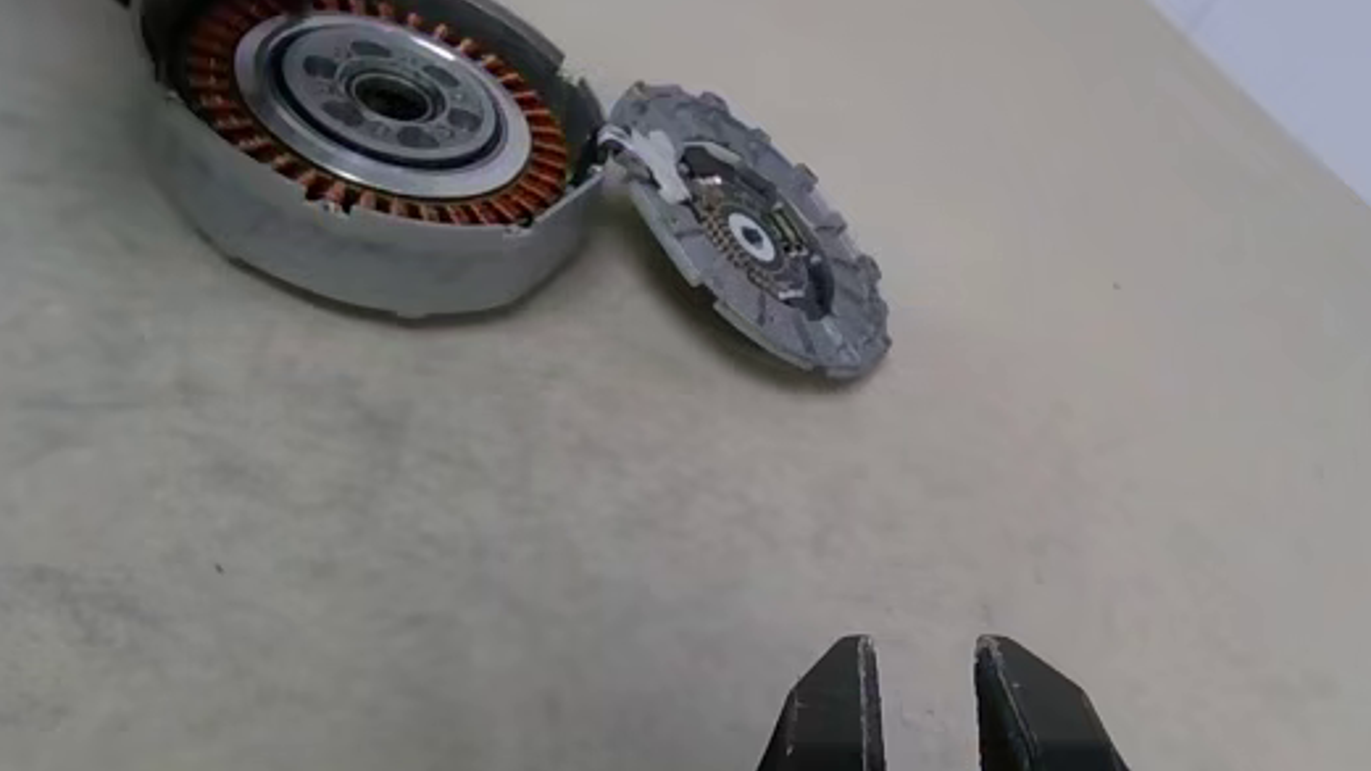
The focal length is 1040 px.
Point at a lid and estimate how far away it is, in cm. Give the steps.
Position in the image: (740, 217)
Opposite edges: (622, 98), (880, 357)
Span in the image = sqrt((880 - 622)**2 + (357 - 98)**2) = 366 px
Actual span ~ 8.4 cm
Distance from the camera = focal length * actual span / span in the image = 1040 * 8.4 / 366 = 23.9 cm
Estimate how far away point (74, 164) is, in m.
0.185
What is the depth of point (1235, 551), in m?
0.284
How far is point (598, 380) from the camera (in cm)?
21.3
